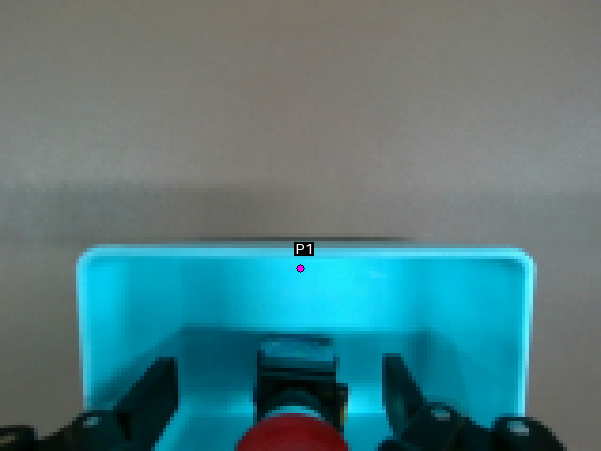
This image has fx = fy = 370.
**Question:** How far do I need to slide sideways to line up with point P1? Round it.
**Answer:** 1 cm to the right.

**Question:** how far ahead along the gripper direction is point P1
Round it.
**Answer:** 3 cm.

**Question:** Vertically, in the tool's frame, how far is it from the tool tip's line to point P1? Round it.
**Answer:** 4 cm up.

